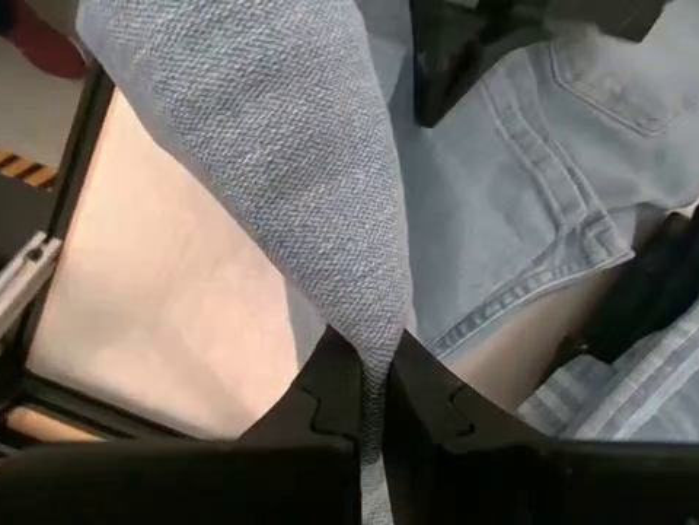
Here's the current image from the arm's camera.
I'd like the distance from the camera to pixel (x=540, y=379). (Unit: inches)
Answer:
~13.6 in
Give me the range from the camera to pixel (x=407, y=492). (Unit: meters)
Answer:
~0.073 m
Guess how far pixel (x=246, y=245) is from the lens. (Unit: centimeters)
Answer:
~32.5 cm
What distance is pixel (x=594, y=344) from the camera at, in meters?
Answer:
~0.319 m
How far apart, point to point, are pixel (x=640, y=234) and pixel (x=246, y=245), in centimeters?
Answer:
~26.9 cm
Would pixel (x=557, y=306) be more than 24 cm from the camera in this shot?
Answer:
Yep
